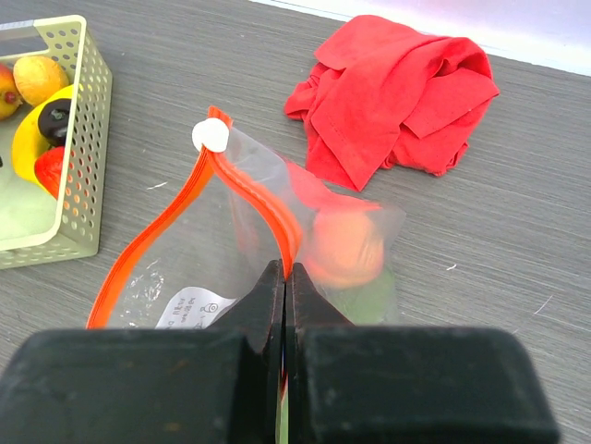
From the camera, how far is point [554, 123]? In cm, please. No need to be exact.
43 cm.
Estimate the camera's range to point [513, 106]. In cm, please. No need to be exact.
44 cm.
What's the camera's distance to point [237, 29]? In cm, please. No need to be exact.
52 cm.
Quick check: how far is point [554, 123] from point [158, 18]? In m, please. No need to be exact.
0.56 m.
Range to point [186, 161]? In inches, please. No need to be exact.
17 in.
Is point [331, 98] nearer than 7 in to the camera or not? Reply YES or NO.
NO.
